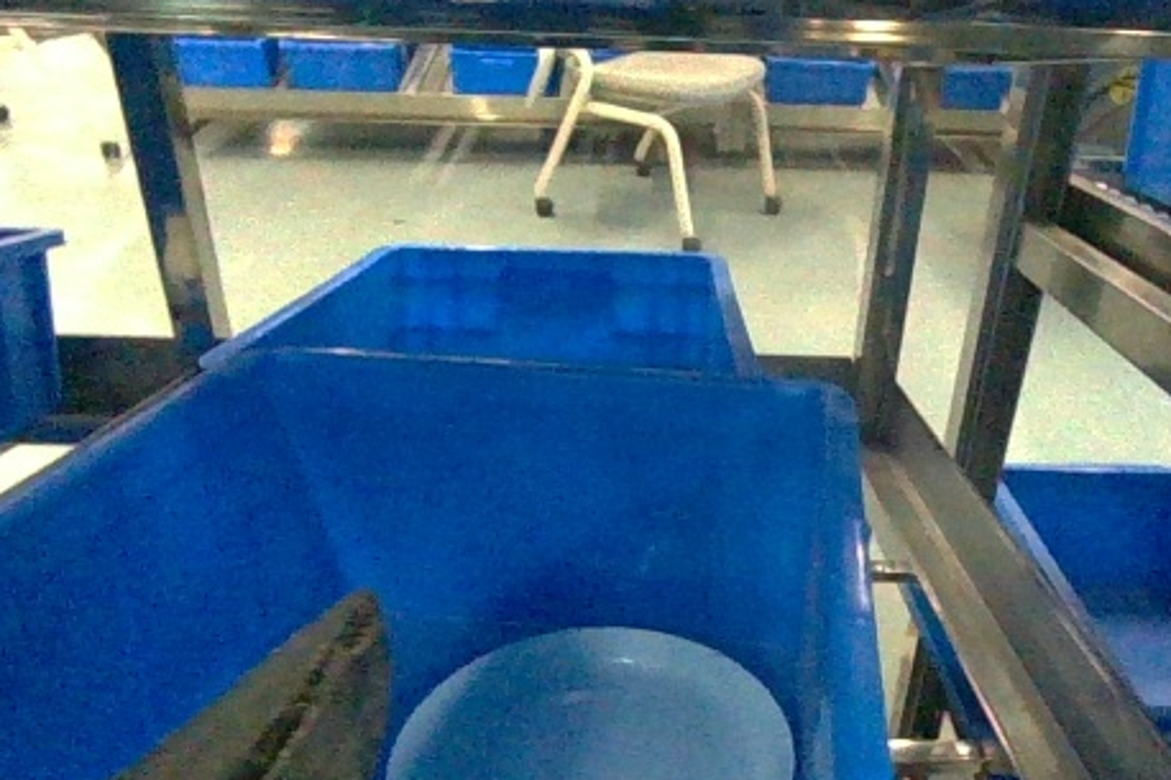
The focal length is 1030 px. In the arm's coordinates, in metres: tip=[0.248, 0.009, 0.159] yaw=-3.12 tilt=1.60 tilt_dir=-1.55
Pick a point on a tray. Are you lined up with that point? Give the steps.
Tray: at (591, 776)
Where the gripper would land if it went straight down: below the image
Error right in the image ≈ -0.060 m
Error up in the image ≈ 0.263 m
Image right, in the arm's axes = (cos(yaw), sin(yaw)) = (cos(-3.12), sin(-3.12)) = (-1.000, -0.022)
Image up, in the arm's axes = (-sin(yaw), cos(yaw)) = (0.022, -1.000)
Move = error right · image right + error up · image up = -0.060 · (-1.000, -0.022) + 0.263 · (0.022, -1.000) = (0.066, -0.262) m
Target = tip + move = (0.248, 0.009) + (0.066, -0.262) = (0.314, -0.253) m
Length of the move = √(0.066² + (-0.262)²) = 0.270 m
Lined up (within 0.02 m)? 0.270 ≥ 0.02, so no
